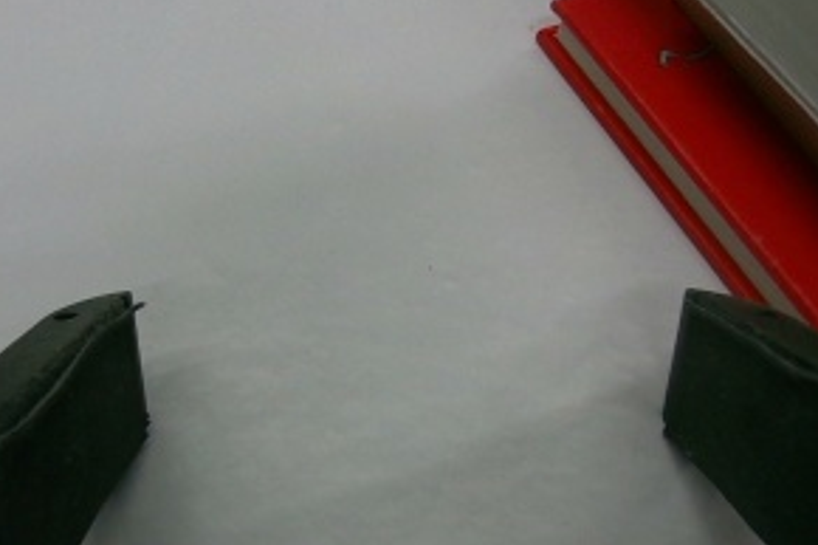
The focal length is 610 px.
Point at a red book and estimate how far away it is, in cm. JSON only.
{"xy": [751, 193], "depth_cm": 10.7}
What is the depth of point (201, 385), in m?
0.102
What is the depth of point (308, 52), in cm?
13.7
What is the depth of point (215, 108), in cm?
12.9
